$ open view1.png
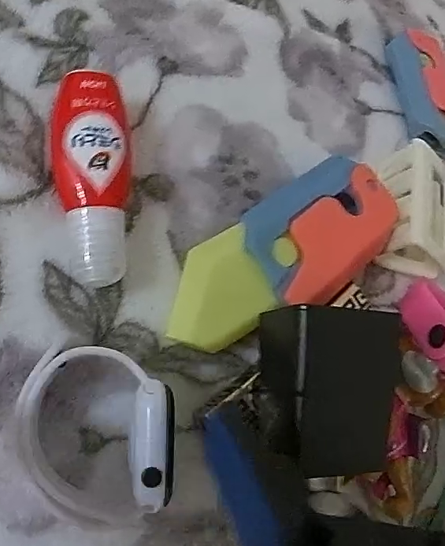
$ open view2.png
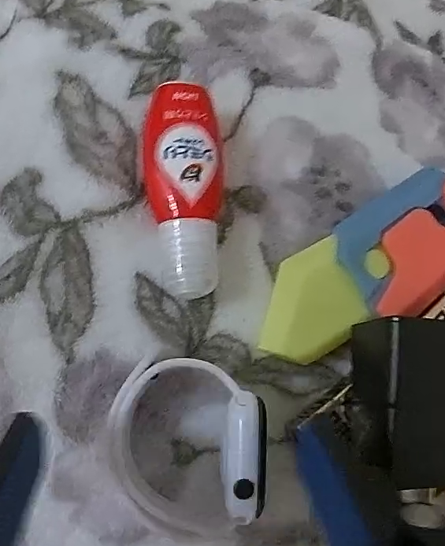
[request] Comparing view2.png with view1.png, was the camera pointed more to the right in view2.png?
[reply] no
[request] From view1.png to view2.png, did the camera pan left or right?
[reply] left
